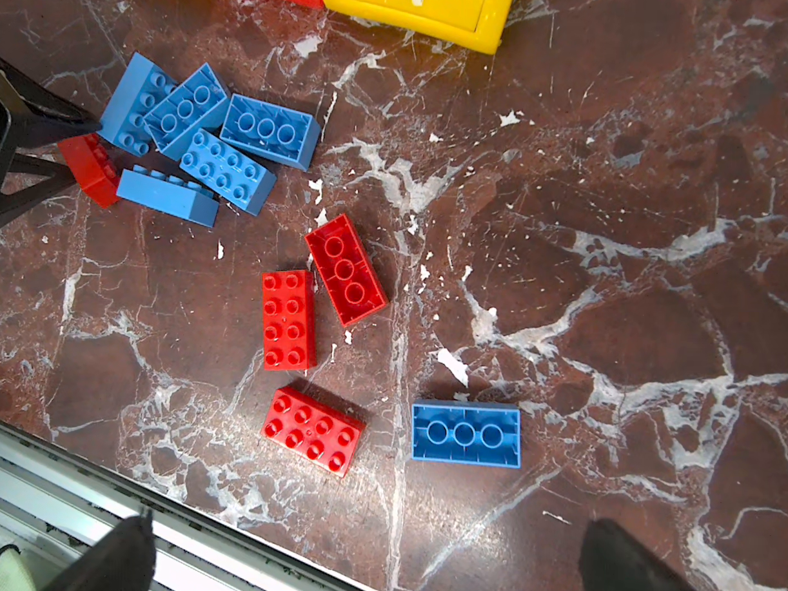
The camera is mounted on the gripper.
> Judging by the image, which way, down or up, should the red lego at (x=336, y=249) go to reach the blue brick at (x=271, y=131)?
up
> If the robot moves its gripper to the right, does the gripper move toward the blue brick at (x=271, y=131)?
no
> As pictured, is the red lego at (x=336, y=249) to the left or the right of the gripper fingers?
left
